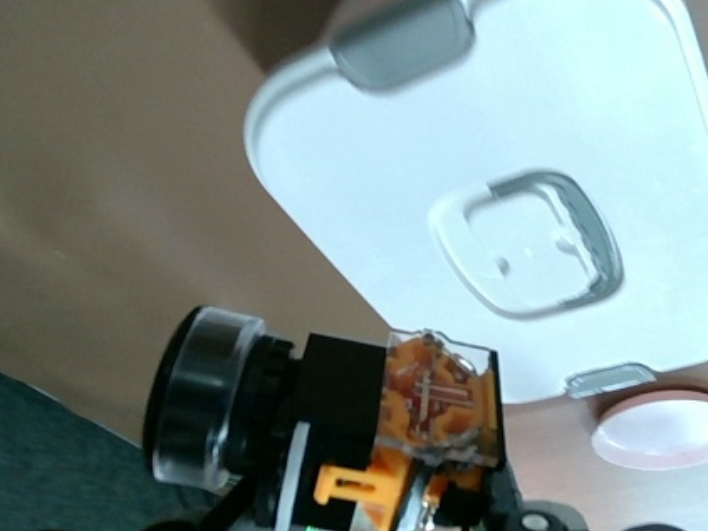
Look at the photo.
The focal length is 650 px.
Query: the depth at the surface at (x=473, y=448)? Report lengths in inches.
Result: 5.1
Query: What is the true 3D distance from the orange switch at (x=418, y=409) to the surface at (x=473, y=448)? Report lengths in inches.
Result: 0.5
Query: Distance from camera to the orange switch at (x=418, y=409): does it exceed 2 in?
Result: yep
Query: Distance of the surface at (x=229, y=34) from camera < 8 in?
Result: nope
Query: How much distance separates the camera from the surface at (x=398, y=138)? Report lengths in inches.
Result: 13.0
Query: Is the surface at (x=190, y=350) less than 8 in out from the lens?
Result: yep
Query: Please estimate how far the surface at (x=660, y=221) lies from the surface at (x=190, y=350). Report lengths in inches.
Result: 11.8
Query: Distance from camera to the surface at (x=297, y=272): does it exceed 60 in?
Result: nope
